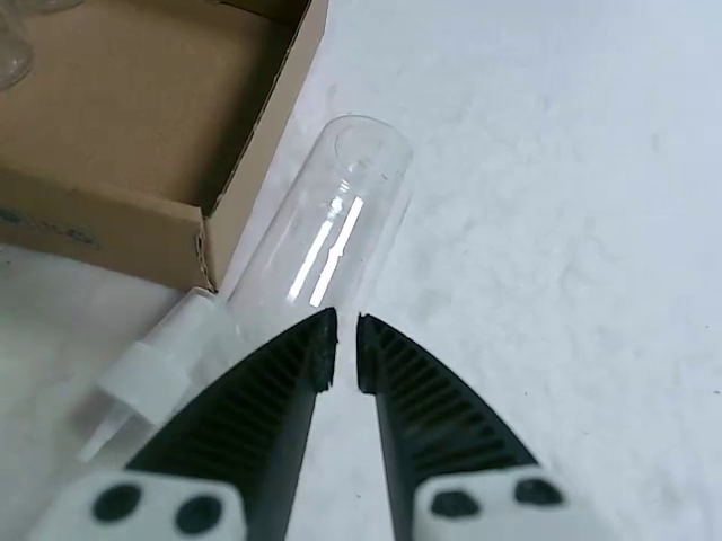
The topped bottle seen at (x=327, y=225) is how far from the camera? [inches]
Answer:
about 7.8 in
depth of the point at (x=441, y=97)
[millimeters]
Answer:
about 243 mm
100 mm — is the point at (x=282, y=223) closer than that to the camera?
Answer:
no
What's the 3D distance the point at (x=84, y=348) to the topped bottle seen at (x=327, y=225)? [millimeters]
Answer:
about 93 mm
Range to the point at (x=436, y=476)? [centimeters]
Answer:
about 8.2 cm
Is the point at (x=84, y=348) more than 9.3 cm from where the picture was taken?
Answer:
yes
